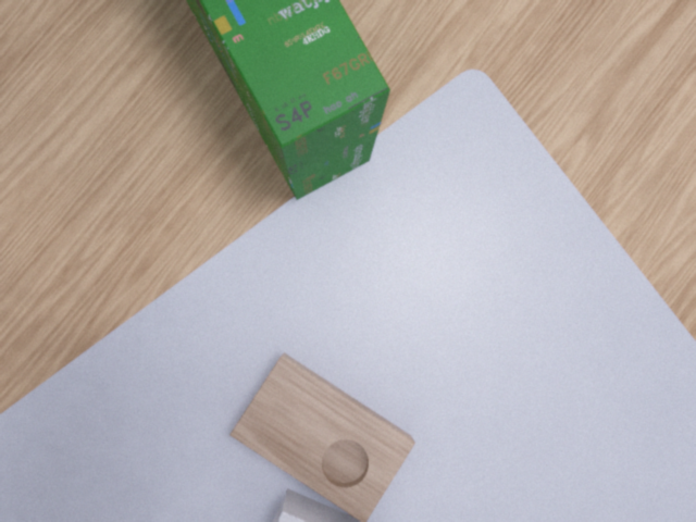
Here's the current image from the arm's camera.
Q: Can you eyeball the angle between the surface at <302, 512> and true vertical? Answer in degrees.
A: 0
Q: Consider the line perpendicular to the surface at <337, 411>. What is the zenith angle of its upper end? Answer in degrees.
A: 0
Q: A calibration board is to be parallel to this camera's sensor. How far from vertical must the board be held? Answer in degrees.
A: 85
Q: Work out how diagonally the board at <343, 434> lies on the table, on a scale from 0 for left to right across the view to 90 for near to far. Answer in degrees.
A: 33
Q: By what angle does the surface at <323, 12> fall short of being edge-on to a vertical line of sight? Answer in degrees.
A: 90
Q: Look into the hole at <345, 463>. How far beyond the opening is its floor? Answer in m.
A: 0.009
